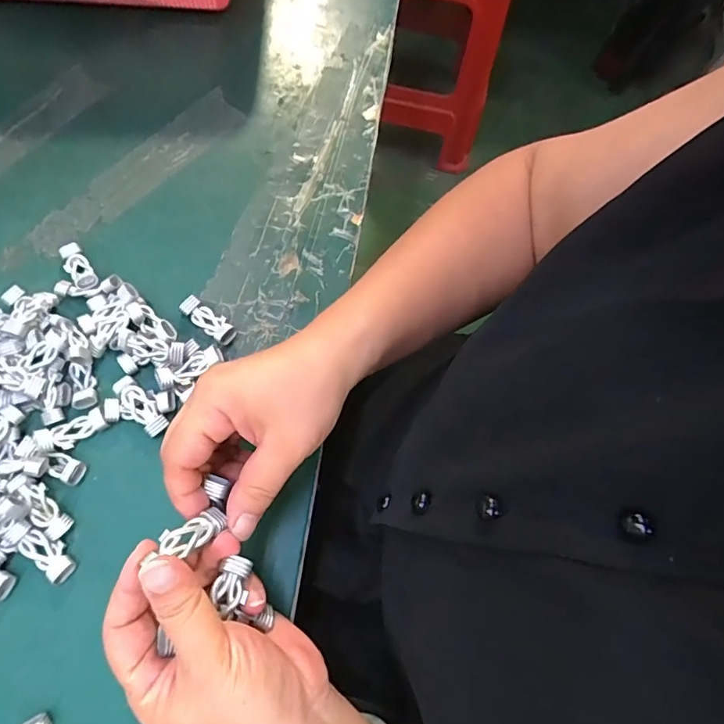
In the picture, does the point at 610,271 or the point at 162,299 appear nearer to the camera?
the point at 610,271

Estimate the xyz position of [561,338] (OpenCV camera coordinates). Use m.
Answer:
(0.084, -0.010, 0.216)

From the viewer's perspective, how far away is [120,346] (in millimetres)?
305

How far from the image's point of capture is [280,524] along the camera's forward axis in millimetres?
294

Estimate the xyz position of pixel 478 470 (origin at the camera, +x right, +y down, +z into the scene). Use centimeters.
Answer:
(4.9, 4.7, 21.4)

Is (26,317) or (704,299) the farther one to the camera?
(26,317)

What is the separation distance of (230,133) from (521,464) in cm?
35.1

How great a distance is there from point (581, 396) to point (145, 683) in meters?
0.22

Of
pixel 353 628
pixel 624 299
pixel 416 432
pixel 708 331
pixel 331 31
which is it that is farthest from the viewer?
pixel 331 31

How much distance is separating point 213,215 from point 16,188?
0.16m

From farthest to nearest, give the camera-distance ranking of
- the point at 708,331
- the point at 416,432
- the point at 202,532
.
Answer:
the point at 416,432
the point at 202,532
the point at 708,331

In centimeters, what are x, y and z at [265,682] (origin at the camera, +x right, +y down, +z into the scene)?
(-4.1, 13.5, 19.5)

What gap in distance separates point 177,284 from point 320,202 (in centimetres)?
12.9

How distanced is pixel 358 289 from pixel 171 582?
180mm

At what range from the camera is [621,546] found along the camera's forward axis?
173 mm

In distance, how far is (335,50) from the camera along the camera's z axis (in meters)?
0.44

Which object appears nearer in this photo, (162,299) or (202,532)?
(202,532)

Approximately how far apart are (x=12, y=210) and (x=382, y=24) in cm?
36.8

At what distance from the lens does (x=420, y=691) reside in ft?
0.71

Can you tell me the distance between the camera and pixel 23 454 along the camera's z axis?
277 millimetres

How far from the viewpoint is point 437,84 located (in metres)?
1.59

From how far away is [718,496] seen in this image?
0.17 metres

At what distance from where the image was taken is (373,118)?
0.42 meters
